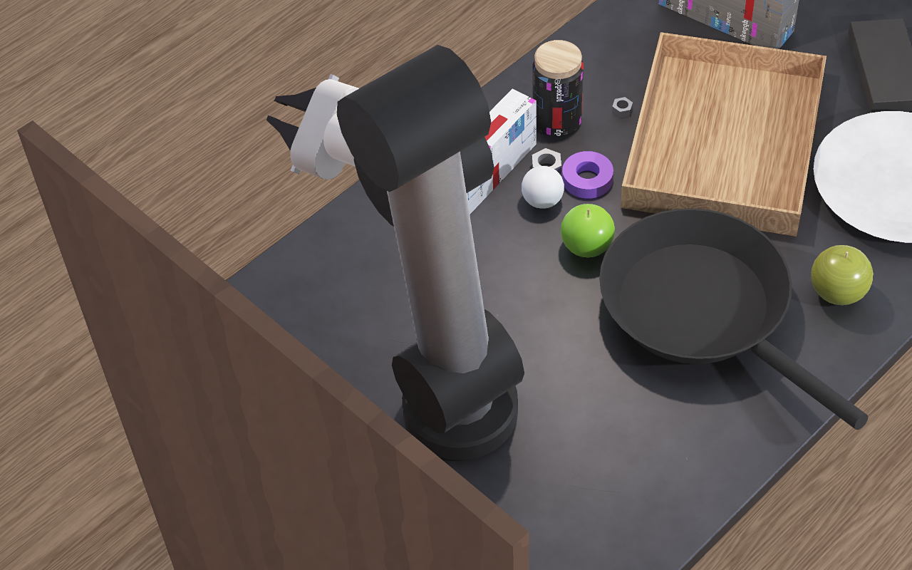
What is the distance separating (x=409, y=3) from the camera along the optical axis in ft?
11.59

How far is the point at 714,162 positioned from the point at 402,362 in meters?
0.59

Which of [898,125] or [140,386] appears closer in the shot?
[140,386]

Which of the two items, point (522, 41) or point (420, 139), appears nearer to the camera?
point (420, 139)

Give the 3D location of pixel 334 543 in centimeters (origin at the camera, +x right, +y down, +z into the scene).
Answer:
(-13.3, 28.3, 181.1)

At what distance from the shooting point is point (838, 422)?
284.2 centimetres

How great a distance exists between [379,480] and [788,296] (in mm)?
709

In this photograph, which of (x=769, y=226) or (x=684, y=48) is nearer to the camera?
(x=769, y=226)

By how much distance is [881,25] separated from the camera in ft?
7.81

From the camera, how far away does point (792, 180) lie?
2233mm

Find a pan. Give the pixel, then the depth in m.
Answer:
[706, 294], 2.119 m

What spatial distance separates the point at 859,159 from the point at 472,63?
130.3 centimetres

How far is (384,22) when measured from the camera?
3.50 metres

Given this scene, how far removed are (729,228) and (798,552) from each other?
0.77 meters

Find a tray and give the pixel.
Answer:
(725, 132)

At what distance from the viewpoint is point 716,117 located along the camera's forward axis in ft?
7.58

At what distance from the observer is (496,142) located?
7.173ft

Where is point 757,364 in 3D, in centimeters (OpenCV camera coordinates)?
(37.3, 9.8, 205.4)

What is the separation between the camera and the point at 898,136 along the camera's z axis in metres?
2.27
